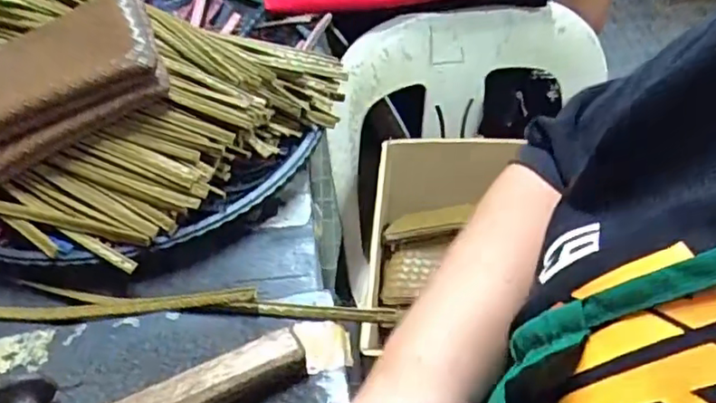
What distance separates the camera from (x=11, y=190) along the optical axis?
531 millimetres

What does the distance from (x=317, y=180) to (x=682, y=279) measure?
4.521 ft

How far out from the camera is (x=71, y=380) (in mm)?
434

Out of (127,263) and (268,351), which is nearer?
(268,351)

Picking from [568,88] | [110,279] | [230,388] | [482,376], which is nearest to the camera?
[482,376]

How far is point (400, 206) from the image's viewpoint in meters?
0.911

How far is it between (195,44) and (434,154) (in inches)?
14.72

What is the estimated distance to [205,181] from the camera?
21.12 inches

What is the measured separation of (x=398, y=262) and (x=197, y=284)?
0.327m

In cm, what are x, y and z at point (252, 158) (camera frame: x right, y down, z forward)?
(-10.1, -4.1, 57.7)

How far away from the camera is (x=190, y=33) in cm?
62.3

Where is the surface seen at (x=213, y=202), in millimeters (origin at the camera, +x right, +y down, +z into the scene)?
(-132, 1, 549)

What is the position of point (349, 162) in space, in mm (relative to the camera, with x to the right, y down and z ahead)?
(-12, -54, 852)

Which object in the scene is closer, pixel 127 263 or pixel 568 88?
pixel 127 263

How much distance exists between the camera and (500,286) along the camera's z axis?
0.858 feet

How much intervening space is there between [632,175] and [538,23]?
63.7 cm

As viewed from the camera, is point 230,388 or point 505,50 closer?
point 230,388

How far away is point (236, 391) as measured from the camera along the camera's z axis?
40.7 cm

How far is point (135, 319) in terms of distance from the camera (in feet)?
1.539

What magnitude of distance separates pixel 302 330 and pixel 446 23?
0.494 meters

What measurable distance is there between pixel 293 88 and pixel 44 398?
1.149ft

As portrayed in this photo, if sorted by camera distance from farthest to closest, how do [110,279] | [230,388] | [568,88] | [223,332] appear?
[568,88]
[110,279]
[223,332]
[230,388]

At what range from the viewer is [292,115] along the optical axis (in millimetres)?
596
